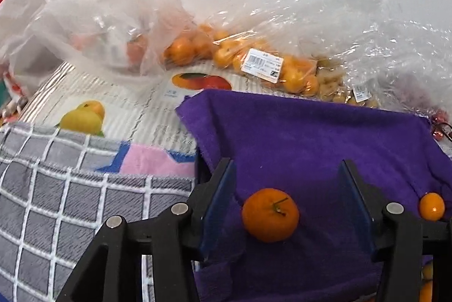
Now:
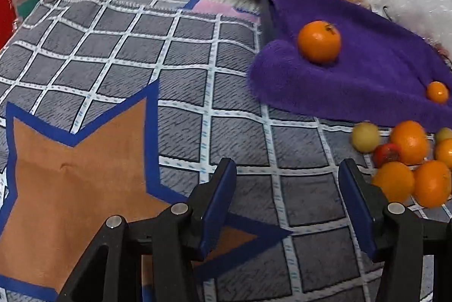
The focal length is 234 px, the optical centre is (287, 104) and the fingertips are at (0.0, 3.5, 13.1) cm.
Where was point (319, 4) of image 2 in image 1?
[281, 116]
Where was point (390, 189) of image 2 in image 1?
out of view
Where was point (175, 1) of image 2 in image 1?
[103, 152]
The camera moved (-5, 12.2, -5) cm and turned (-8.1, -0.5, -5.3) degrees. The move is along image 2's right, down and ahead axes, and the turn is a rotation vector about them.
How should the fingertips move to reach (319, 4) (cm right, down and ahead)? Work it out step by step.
In image 1: (281, 116)
Lens distortion: too large to triangulate
Depth by eye ≈ 32.0 cm
Right of the camera ≈ 4.7 cm
Down from the camera ≈ -14.7 cm
From the fingertips = (right, down, depth) − fingertips = (4.7, -14.7, 32.0) − (0.0, 3.5, 13.1) = (4.7, -18.2, 18.9) cm
If I closed now, would that point be between the fingertips? no
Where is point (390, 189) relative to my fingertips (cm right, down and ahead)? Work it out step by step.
In image 1: out of view, so can't triangulate
Depth by eye ≈ 13.7 cm
Right of the camera ≈ 6.8 cm
Down from the camera ≈ 5.6 cm
From the fingertips = (right, down, depth) − fingertips = (6.8, 5.6, 13.7) − (0.0, 3.5, 13.1) = (6.8, 2.1, 0.6) cm
If I closed now, would that point be between the fingertips? no
